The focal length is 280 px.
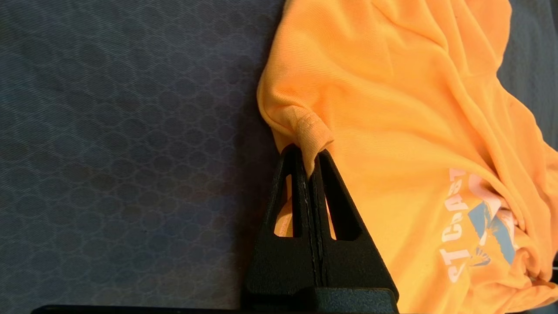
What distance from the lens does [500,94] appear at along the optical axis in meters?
0.233

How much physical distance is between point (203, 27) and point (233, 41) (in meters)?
0.012

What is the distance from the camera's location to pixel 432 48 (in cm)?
16.0

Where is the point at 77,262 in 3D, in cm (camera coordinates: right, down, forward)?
(-6.8, 3.4, 9.5)

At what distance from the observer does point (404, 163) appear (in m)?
0.167

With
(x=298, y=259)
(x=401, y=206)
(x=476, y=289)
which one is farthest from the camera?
(x=476, y=289)

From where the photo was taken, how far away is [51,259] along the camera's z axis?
91 millimetres

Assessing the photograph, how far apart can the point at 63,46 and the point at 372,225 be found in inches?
6.26

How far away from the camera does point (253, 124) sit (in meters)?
0.124

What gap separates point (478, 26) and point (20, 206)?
0.836ft

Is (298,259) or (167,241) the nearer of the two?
(298,259)

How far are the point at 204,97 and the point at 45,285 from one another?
0.082 metres

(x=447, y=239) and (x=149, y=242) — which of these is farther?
(x=447, y=239)

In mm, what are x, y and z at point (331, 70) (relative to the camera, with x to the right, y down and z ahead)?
(24, -41, 127)

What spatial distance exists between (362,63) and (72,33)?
4.64 inches

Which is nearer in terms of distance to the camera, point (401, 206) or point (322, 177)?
point (322, 177)

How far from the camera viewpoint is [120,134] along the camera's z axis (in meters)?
0.096

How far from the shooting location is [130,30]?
3.62 inches

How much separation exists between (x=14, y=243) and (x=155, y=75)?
0.067 meters

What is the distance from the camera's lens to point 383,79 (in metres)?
0.151

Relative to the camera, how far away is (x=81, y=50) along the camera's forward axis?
0.086 m

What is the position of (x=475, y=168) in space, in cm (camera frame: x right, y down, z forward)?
(14.9, 0.5, 21.2)

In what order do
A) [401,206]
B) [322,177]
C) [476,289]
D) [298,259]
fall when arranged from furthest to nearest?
[476,289] → [401,206] → [322,177] → [298,259]
